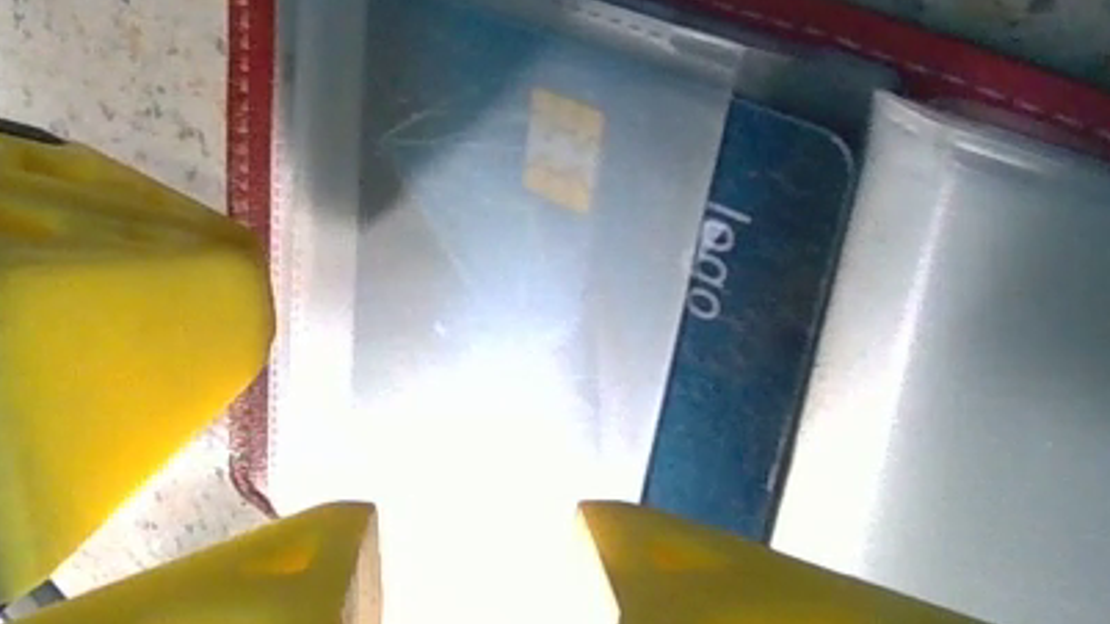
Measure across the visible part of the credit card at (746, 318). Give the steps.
Real span ≈ 1.2 cm
Edge pixels: (685, 303), (816, 335)
Span in the image = √((816 − 685)² + (335 − 303)²) = 135 px
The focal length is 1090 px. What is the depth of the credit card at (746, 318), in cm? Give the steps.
Depth = focal length × real span ÷ span in the image = 1090 × 1.2 ÷ 135 = 9.7 cm
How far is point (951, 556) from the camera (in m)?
0.09
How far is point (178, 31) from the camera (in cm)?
16.2
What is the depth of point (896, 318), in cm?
8.6
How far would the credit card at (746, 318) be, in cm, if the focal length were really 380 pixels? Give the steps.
Depth = focal length × real span ÷ span in the image = 380 × 1.2 ÷ 135 = 3.4 cm
